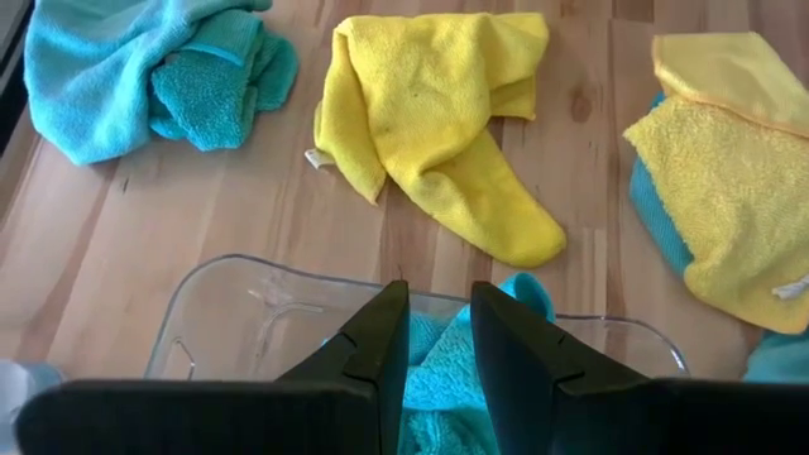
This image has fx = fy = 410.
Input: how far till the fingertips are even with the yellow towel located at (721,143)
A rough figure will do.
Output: About 198 mm.
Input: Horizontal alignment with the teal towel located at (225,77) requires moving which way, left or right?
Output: Left.
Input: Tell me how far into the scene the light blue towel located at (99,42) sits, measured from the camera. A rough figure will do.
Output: About 309 mm.
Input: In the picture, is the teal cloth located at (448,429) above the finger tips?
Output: No.
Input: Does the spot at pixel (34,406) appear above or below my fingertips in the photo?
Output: Below.
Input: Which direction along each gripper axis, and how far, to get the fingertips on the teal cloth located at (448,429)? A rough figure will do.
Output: Right: 15 mm, down: 145 mm, forward: 98 mm.
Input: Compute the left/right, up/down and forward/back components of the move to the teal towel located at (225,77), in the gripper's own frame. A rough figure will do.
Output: Left: 144 mm, up: 59 mm, forward: 221 mm.
